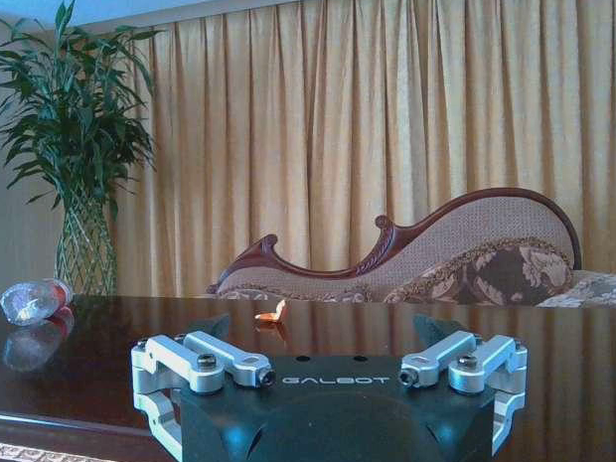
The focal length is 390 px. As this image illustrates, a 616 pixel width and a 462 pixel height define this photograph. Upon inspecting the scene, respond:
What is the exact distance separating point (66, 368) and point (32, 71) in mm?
2190

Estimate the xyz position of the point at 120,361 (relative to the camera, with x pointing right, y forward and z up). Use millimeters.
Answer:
(-208, 427, -145)

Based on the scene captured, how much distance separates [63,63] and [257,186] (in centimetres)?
125.1

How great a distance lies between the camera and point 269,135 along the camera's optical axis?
8.234 ft

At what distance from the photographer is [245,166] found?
2.53 m

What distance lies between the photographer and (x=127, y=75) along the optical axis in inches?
101.06

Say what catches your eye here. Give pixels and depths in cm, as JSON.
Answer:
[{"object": "small orange-tinted scrap", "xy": [269, 317], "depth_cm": 55.3}]

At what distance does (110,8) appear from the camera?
2332mm

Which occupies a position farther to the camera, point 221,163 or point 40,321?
point 221,163

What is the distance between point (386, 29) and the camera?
2308 mm

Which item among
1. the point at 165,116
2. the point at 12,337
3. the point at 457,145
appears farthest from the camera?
the point at 165,116

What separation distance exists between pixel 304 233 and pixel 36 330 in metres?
1.91

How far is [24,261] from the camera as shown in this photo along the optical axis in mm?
2576

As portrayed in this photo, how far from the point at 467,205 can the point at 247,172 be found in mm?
1384

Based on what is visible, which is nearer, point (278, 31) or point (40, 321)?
point (40, 321)

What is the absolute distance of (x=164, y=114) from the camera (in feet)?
8.71

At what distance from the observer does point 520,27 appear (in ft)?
7.14

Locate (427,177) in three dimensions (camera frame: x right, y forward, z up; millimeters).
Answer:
(705, 2300, 316)
